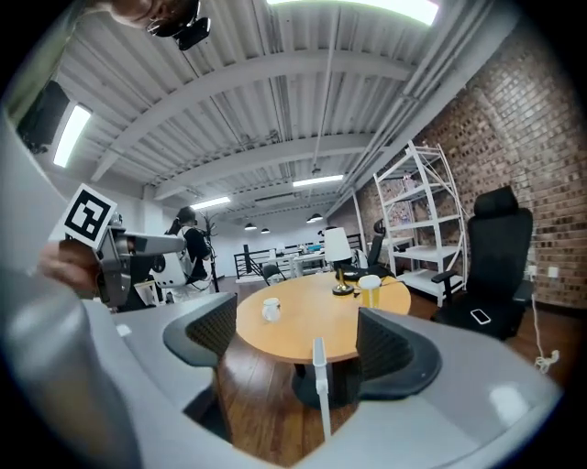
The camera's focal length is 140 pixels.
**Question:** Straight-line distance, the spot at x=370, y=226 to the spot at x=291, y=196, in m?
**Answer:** 2.57 m.

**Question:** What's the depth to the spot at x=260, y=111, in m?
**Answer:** 1.53 m.

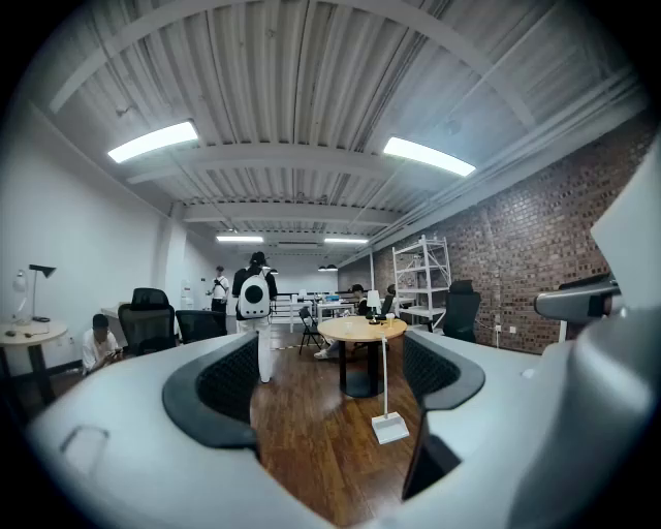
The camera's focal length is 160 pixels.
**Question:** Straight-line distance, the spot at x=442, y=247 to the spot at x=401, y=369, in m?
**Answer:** 2.28 m.

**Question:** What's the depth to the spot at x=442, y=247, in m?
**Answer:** 2.64 m.

